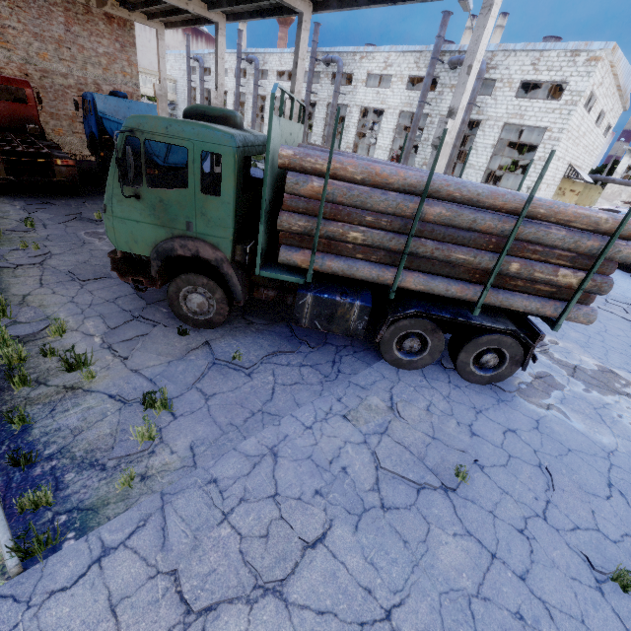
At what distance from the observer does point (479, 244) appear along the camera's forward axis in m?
5.14

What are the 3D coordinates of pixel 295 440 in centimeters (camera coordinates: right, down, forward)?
(-30, 183, 463)

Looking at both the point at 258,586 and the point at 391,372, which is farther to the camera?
the point at 391,372

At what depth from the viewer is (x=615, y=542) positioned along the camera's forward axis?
4.12m

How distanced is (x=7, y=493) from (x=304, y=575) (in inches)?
130

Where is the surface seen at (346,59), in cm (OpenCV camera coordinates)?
(298, -2454, 3027)

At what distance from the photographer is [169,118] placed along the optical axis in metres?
4.78

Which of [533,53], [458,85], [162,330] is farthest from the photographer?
[533,53]

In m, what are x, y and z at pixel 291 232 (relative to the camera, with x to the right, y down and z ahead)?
(-0.40, -1.38, 5.21)

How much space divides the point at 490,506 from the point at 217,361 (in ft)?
15.7

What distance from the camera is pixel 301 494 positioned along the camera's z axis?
3.96 meters

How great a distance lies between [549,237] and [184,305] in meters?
6.48

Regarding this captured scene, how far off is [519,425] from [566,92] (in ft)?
82.1

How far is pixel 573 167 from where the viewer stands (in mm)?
25562

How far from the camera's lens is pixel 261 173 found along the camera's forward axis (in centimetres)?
2862

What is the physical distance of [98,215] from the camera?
1083 cm

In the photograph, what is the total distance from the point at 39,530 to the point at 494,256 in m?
6.74

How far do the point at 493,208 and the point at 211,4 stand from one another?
17.0 m

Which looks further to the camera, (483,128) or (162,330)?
(483,128)

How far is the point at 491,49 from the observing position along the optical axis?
2211 cm

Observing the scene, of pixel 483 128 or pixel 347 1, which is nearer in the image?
pixel 347 1

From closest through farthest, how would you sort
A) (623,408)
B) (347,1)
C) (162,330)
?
(162,330) < (623,408) < (347,1)

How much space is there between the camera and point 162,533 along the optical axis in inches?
131
